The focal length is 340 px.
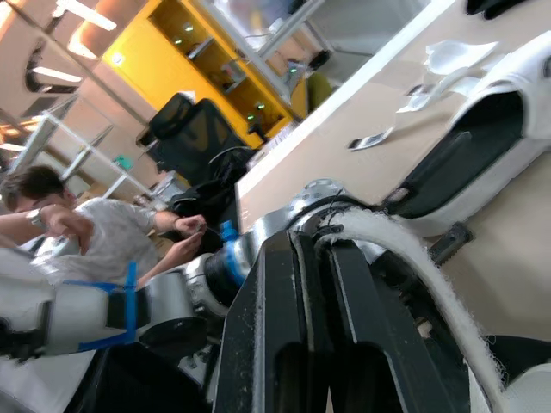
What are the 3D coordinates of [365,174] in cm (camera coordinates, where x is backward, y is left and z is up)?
(-43.1, -11.6, 4.5)

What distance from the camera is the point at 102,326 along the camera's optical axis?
0.965ft

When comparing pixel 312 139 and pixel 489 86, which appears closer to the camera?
pixel 489 86

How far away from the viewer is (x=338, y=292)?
2.48 inches

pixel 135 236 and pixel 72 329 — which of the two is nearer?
pixel 72 329

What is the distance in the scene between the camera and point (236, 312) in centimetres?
6.4

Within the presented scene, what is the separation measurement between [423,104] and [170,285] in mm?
312

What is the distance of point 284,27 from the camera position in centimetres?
101.3

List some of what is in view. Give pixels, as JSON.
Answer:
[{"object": "person", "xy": [77, 231]}]

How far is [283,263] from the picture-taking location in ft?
0.231

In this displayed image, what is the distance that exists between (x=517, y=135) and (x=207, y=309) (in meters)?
0.295

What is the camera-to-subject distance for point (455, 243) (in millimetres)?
209

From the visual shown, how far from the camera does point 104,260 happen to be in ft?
3.466

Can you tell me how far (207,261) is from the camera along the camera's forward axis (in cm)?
32.1

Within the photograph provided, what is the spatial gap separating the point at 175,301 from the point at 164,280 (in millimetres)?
26

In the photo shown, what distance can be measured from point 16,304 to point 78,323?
0.052m

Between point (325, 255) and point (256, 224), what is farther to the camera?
point (256, 224)

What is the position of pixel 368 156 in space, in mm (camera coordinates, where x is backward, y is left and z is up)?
(-453, -127, 71)
